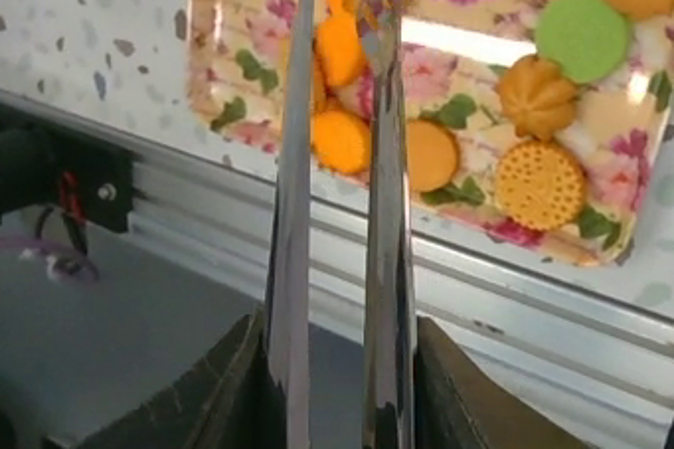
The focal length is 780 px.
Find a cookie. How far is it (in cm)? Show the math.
Location: (568, 34)
Edges: (548, 5), (617, 67)
Size in the image = sqrt((617 - 548)^2 + (67 - 5)^2) = 93 px
Actual size ≈ 4.4 cm
Distance from the camera = focal length * actual size / size in the image = 780 * 4.4 / 93 = 36.9 cm
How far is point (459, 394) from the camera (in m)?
0.10
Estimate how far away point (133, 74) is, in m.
0.56
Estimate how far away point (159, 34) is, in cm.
53.5
